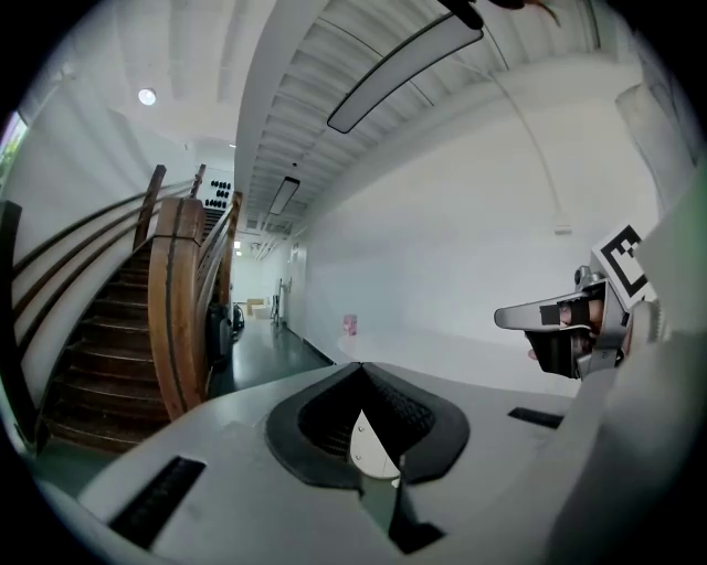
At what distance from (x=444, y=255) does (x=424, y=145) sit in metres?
0.955

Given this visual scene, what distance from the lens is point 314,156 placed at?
5.644 feet

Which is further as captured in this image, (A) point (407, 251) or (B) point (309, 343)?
(B) point (309, 343)

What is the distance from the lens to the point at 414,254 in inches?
47.47

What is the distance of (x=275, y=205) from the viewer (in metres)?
2.443

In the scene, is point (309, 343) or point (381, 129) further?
point (309, 343)

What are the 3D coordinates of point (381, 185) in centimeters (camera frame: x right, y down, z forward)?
(25.0, -93.3, 148.0)

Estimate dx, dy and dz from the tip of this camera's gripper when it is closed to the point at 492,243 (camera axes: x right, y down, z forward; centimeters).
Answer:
(77.1, -27.4, 67.7)

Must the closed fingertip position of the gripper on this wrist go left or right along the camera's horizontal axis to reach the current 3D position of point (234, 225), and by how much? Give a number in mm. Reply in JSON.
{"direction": "left", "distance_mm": 1831}

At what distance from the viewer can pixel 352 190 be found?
1.833 m

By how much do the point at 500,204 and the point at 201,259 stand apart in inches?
71.85

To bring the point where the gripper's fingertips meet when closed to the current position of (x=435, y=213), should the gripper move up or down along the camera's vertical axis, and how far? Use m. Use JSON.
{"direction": "up", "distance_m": 0.536}

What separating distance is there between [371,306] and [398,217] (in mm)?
818

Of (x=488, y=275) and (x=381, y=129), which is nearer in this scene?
(x=488, y=275)

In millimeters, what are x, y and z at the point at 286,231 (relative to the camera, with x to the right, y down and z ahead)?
(-1614, -1183, 3640)

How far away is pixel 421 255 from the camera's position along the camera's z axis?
1.163 m

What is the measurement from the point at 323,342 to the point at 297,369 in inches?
19.46

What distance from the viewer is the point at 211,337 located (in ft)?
4.564

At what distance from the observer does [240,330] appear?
2.910 m

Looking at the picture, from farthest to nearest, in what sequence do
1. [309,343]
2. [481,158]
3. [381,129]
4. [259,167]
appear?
[309,343] > [259,167] > [381,129] > [481,158]

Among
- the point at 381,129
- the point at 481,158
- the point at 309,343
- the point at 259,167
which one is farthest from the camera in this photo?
the point at 309,343

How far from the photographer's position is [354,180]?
1.823 metres

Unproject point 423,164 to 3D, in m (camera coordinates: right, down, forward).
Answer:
(0.538, -0.930, 1.113)

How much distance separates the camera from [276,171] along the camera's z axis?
1924 mm

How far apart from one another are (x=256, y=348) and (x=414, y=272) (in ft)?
8.154

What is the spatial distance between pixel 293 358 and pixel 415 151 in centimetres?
273.7

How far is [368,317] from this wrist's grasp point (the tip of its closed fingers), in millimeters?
1469
